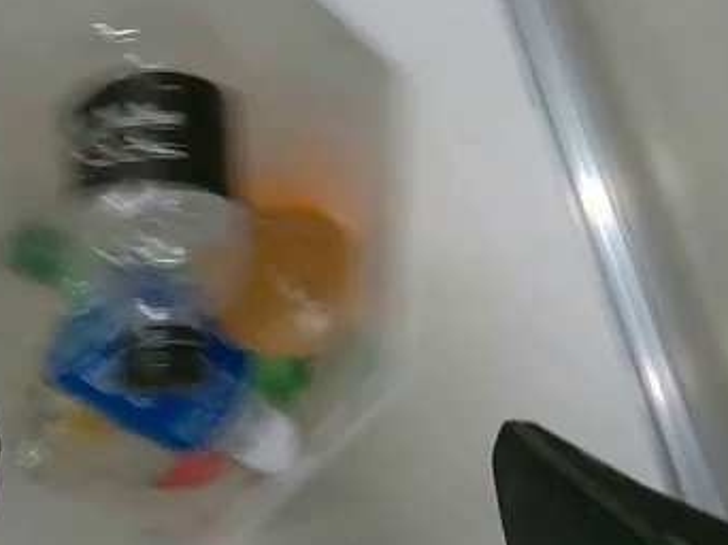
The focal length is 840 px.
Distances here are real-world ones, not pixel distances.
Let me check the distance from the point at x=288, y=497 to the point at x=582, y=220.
252 millimeters
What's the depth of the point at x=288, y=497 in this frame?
488 millimeters
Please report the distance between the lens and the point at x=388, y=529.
486 millimeters
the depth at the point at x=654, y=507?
102 millimeters
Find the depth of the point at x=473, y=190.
544 millimeters
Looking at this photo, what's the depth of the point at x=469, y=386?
511 millimeters
